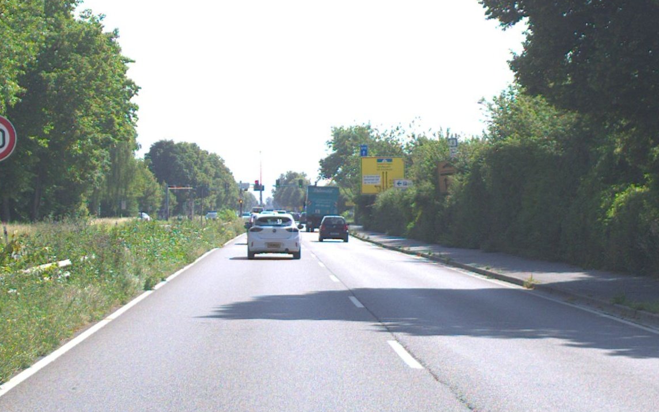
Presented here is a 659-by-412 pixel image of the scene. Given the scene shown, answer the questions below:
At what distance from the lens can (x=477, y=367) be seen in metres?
19.6

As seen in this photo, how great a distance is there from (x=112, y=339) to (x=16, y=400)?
7741 mm

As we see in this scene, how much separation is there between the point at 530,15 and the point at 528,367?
21.9m

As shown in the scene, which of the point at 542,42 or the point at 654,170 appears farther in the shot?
the point at 654,170

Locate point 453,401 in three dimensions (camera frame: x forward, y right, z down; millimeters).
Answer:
(16069, 1007, 1582)

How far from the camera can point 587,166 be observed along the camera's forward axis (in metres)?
56.2

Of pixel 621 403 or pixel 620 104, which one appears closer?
pixel 621 403

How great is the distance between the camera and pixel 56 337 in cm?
2038

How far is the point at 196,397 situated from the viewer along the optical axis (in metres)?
16.3

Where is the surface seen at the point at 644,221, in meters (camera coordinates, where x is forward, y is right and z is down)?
(45.40, 7.23, 0.36)

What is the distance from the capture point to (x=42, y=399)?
16.1 meters

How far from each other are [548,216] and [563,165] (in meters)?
1.73

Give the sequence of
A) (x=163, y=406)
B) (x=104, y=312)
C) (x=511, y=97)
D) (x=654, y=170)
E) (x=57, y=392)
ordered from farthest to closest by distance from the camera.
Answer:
(x=511, y=97) > (x=654, y=170) > (x=104, y=312) > (x=57, y=392) > (x=163, y=406)

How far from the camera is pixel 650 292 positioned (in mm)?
36330

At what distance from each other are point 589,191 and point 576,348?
33.4m

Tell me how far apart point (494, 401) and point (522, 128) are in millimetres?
51048

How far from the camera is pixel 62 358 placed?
20.4 metres

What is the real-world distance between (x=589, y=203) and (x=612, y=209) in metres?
4.04

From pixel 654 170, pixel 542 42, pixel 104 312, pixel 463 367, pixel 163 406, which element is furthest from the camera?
pixel 654 170

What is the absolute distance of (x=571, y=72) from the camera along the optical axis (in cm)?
4083

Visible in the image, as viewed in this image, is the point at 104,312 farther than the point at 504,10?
No

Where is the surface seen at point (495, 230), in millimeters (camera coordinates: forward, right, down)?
(77977, 6530, 970)

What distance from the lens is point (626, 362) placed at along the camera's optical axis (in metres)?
20.8
